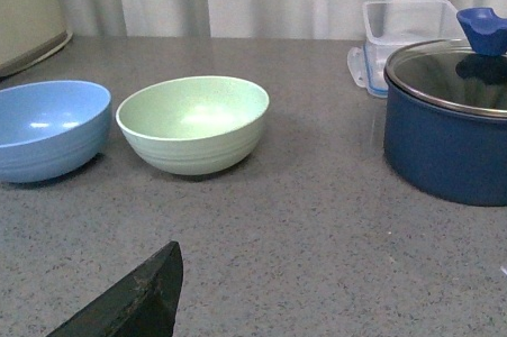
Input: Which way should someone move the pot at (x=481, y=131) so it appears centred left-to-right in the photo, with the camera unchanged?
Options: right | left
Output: left
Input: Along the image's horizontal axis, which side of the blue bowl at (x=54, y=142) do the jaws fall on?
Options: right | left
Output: right
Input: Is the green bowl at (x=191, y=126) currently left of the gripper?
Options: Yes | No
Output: Yes
